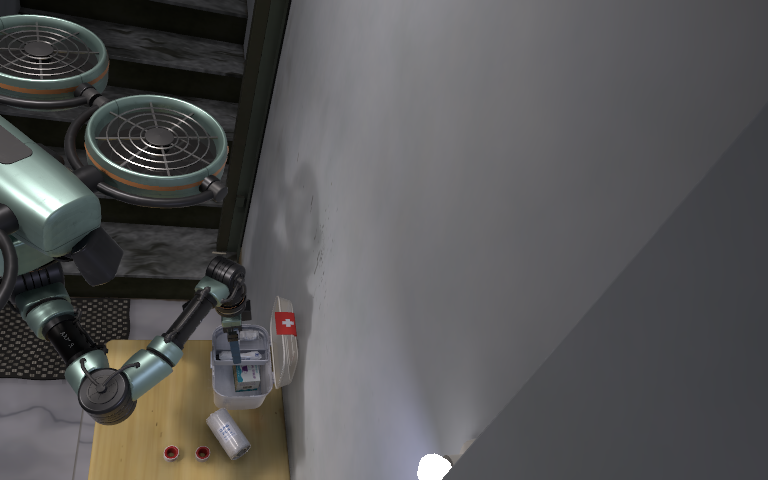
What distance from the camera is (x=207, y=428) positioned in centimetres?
147.8

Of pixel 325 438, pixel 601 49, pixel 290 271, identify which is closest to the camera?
pixel 601 49

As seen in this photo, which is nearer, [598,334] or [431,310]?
[598,334]

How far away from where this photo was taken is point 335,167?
49.57 inches

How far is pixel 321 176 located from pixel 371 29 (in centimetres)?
38.4

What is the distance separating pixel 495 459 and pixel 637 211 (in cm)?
20.9

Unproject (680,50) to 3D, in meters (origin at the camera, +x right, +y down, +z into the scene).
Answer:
(0.208, -0.133, 0.423)

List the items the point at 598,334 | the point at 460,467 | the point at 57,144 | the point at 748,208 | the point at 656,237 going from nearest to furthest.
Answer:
the point at 748,208 → the point at 656,237 → the point at 598,334 → the point at 460,467 → the point at 57,144

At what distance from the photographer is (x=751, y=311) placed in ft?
0.806

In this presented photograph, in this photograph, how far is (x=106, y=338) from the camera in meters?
2.423

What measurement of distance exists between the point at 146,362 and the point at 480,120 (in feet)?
2.373

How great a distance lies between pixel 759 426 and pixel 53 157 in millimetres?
1040

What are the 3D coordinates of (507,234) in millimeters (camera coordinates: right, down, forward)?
(127, -6, 619)

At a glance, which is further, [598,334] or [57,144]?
[57,144]

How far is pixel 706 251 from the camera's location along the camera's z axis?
10.54 inches

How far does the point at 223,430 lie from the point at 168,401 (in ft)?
0.567

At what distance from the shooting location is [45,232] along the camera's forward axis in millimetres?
909

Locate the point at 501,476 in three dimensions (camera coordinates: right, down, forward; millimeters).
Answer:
(80, 161, 410)

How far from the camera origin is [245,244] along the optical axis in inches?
98.62

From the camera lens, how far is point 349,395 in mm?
1076

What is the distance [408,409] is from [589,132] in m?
0.475

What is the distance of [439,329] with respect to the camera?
0.753m

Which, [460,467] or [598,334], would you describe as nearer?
[598,334]
